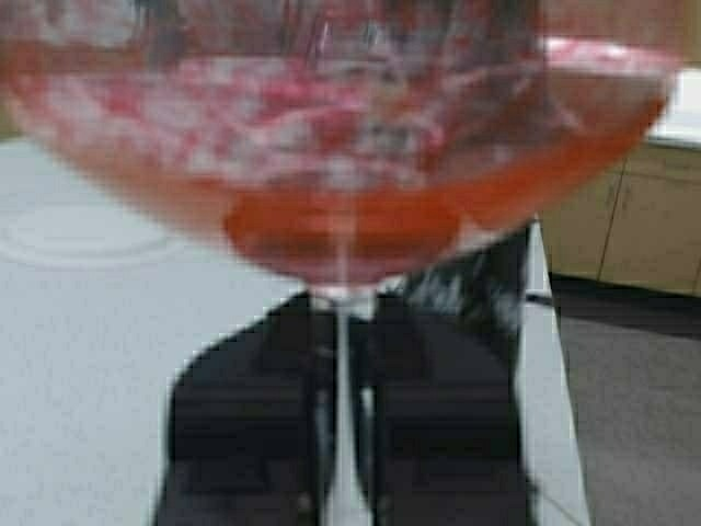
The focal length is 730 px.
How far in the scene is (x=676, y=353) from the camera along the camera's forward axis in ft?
8.550

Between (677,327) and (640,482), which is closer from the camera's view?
(640,482)

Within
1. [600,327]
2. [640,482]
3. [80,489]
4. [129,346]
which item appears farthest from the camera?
[600,327]

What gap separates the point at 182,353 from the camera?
0.544 m

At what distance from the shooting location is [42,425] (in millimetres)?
439

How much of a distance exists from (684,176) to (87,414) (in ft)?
9.647

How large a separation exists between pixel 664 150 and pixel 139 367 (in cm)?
284.5

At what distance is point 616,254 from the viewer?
3.083m

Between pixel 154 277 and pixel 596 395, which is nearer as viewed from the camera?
pixel 154 277

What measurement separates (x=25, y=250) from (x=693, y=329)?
105.93 inches

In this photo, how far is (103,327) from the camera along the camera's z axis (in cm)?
57.5

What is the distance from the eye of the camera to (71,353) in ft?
1.736

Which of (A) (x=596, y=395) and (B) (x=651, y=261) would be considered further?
(B) (x=651, y=261)

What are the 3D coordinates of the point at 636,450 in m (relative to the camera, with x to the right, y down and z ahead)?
(0.789, 0.459, 1.993)

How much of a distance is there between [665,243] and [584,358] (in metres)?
0.825

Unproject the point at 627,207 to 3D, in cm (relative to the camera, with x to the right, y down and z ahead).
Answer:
(115.3, -31.6, 301.8)

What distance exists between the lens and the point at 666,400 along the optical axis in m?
2.269

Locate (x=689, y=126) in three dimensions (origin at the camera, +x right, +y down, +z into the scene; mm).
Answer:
(1359, -628, 2901)

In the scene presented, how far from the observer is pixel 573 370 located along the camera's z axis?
2411 millimetres

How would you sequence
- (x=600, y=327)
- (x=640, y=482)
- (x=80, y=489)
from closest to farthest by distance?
1. (x=80, y=489)
2. (x=640, y=482)
3. (x=600, y=327)

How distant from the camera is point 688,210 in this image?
2958 mm

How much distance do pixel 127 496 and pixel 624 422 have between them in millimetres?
2000

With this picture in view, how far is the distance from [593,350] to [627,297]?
626 millimetres
